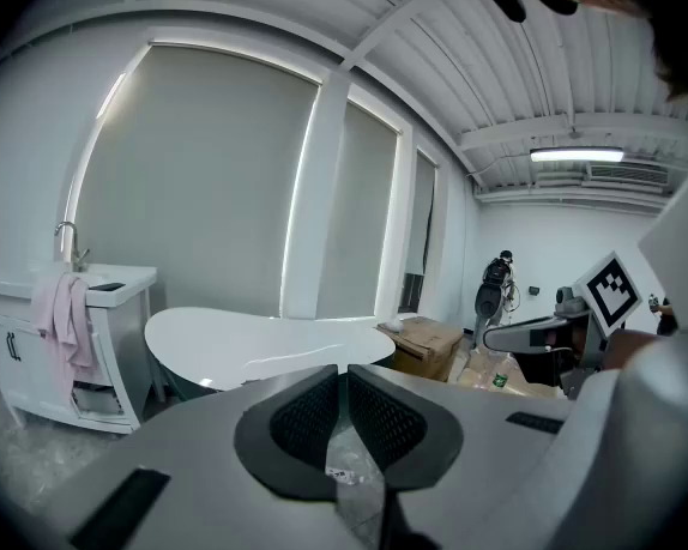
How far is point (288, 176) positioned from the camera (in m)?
1.183

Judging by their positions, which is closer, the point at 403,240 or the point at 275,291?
the point at 275,291

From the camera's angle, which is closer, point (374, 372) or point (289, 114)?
point (374, 372)

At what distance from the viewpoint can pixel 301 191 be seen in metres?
1.128

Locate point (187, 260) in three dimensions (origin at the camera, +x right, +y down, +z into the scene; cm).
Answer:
(-93.7, -9.0, 88.0)

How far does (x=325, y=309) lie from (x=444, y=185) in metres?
2.228

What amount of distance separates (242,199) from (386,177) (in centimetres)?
135.4

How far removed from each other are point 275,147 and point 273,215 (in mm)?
501

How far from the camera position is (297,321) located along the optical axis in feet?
3.680

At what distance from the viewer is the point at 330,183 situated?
1.205 m

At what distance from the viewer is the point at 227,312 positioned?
87.4 centimetres

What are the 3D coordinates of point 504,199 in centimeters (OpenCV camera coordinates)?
(276.5, -131.7, 239.9)

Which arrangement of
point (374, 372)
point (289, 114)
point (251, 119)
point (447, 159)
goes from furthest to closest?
1. point (447, 159)
2. point (289, 114)
3. point (251, 119)
4. point (374, 372)

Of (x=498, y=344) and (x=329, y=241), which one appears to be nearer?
(x=498, y=344)

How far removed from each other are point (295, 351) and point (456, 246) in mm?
2417

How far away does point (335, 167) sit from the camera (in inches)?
47.69

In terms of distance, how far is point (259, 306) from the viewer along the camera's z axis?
1.178m

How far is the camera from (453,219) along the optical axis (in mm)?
2199

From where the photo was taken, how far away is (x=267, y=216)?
45.13 inches

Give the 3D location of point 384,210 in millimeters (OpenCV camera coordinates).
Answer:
(397, -642, 1710)

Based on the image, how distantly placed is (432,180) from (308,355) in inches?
101.86

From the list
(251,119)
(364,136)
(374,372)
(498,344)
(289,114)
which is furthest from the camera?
(364,136)

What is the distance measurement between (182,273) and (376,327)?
1327 millimetres
